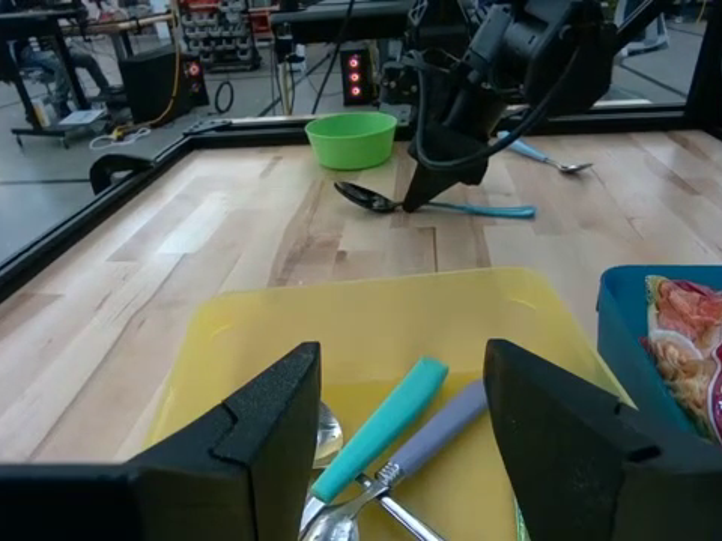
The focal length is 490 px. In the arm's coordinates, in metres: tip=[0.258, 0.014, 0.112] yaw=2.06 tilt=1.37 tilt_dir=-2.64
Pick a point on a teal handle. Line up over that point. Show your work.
Teal handle: pixel (494, 211)
Spot straight below the gripper: below the picture
Error right in the picture ≈ 0.112 m
Error up in the picture ≈ 0.359 m
Picture right, in the arm's axes = (cos(yaw), sin(yaw)) = (cos(2.06), sin(2.06)) = (-0.470, 0.883)
Picture up, in the arm's axes = (-sin(yaw), cos(yaw)) = (-0.883, -0.470)
Move = error right * picture right + error up * picture up = 0.112 * (-0.470, 0.883) + 0.359 * (-0.883, -0.470) = (-0.370, -0.070) m
Goal = tip + move = (0.258, 0.014) + (-0.370, -0.070) = (-0.112, -0.056) m
Distance to move = sqrt((-0.370)^2 + (-0.070)^2) = 0.377 m
Already lined up (within 0.02 m)? 0.377 >= 0.02, so no
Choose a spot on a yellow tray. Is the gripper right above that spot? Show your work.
Yellow tray: pixel (250, 325)
Spot straight below the gripper: below the picture
Error right in the picture ≈ -0.076 m
Error up in the picture ≈ 0.128 m
Picture right, in the arm's axes = (cos(yaw), sin(yaw)) = (cos(2.06), sin(2.06)) = (-0.470, 0.883)
Picture up, in the arm's axes = (-sin(yaw), cos(yaw)) = (-0.883, -0.470)
Move = error right * picture right + error up * picture up = -0.076 * (-0.470, 0.883) + 0.128 * (-0.883, -0.470) = (-0.077, -0.127) m
Goal = tip + move = (0.258, 0.014) + (-0.077, -0.127) = (0.181, -0.113) m
Distance to move = sqrt((-0.077)^2 + (-0.127)^2) = 0.149 m
Lined up (within 0.02 m)? 0.149 >= 0.02, so no
